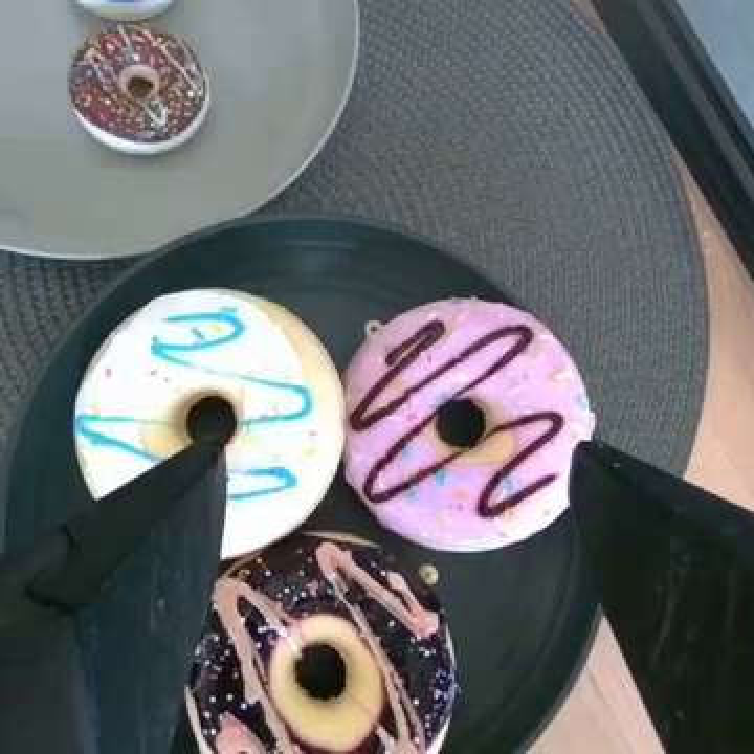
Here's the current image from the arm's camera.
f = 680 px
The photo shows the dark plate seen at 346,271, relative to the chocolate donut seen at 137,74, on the right.
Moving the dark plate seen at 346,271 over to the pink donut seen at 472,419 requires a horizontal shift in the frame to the right.
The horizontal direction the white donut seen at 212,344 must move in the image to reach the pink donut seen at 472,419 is right.
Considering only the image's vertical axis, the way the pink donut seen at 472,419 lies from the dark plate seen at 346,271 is down.
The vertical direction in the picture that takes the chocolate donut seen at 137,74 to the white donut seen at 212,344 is down.
